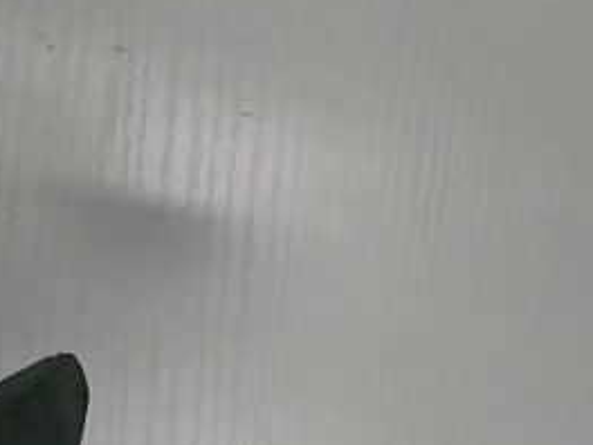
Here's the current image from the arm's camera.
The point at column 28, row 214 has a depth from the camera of 0.20 meters.
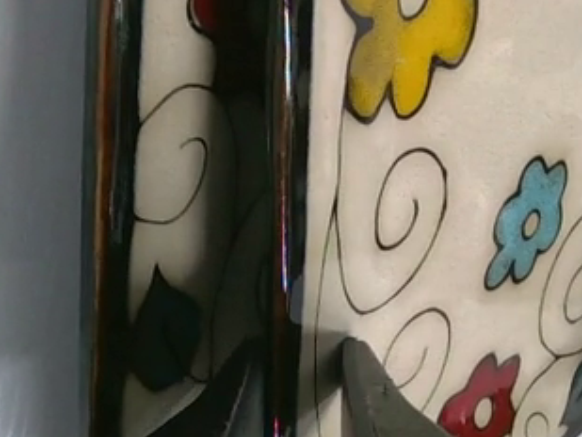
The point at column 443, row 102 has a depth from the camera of 0.14 meters.
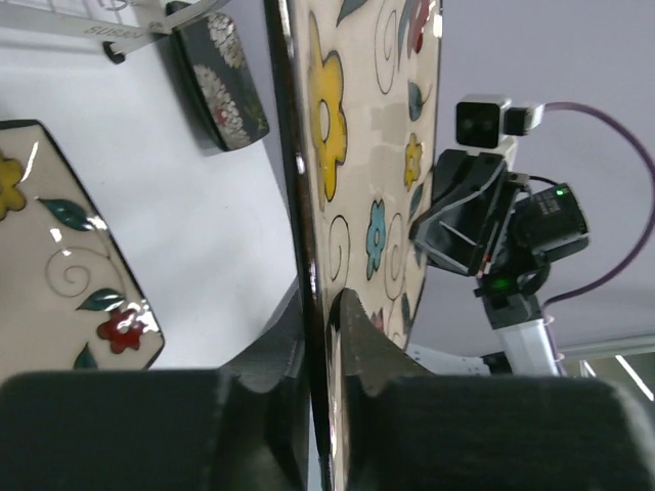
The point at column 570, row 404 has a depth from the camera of 0.03 meters.
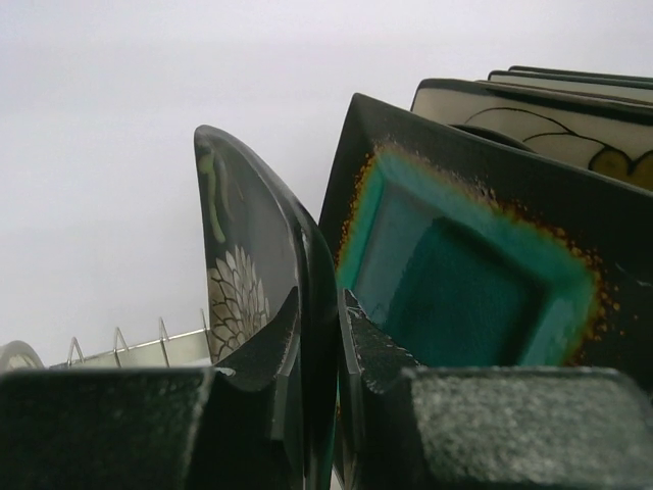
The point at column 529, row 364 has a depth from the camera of 0.14 meters.
